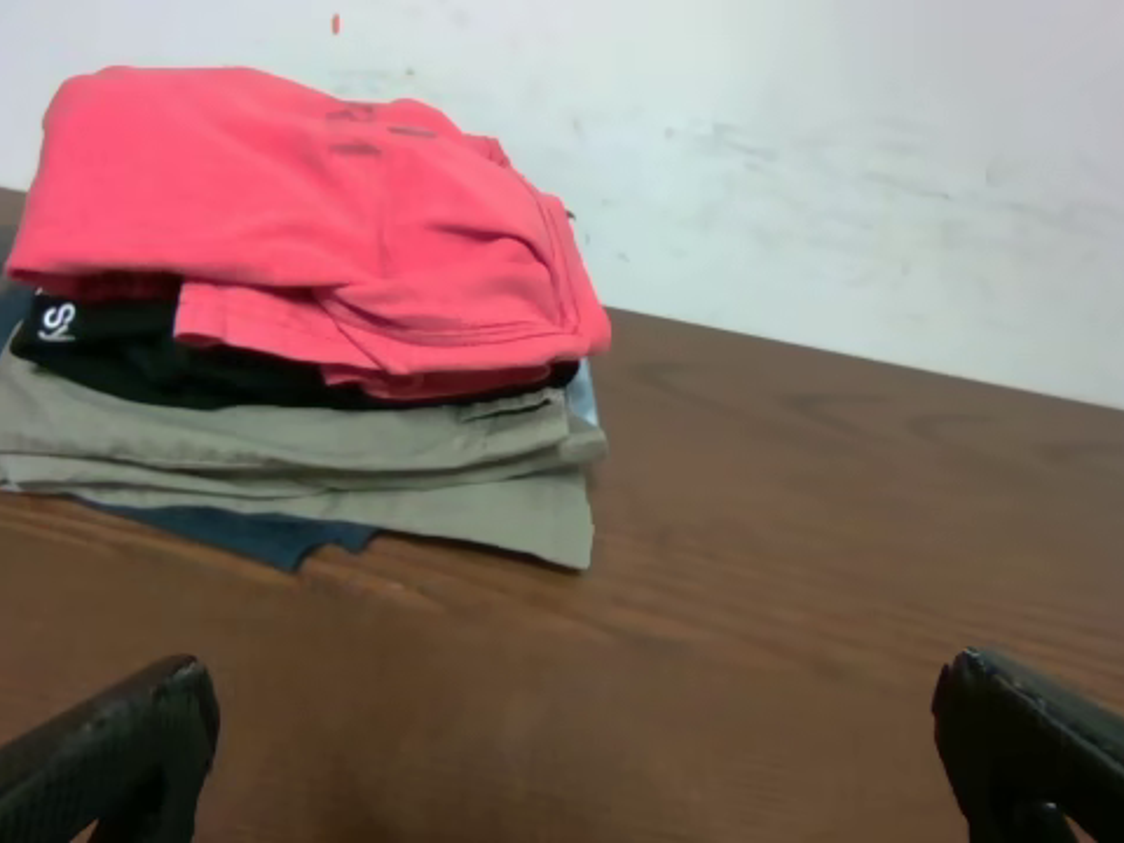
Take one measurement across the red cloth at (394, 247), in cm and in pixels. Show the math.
Real span ≈ 23.0 cm
Endpoints: (43, 148), (598, 305)
Span in the image = √((598 − 43)² + (305 − 148)²) = 577 px
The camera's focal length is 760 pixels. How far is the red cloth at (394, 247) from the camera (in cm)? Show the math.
Distance from the camera = focal length × real span / span in the image = 760 × 23.0 / 577 = 30.3 cm
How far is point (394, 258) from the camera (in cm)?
30.7
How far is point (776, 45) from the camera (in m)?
0.503
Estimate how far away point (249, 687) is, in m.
0.270
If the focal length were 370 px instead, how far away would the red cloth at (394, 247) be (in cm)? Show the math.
Distance from the camera = focal length × real span / span in the image = 370 × 23.0 / 577 = 14.7 cm
